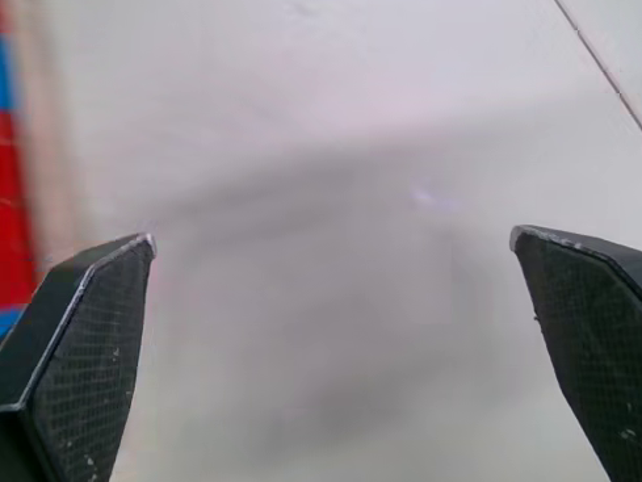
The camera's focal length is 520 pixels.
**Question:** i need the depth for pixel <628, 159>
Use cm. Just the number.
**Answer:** 18.1

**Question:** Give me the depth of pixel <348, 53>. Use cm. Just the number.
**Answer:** 17.8

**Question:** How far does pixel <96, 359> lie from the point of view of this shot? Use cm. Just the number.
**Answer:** 7.0

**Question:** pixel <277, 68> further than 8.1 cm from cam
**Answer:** Yes

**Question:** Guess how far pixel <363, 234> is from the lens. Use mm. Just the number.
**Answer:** 147

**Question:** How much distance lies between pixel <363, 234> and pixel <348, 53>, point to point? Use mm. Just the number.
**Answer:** 71

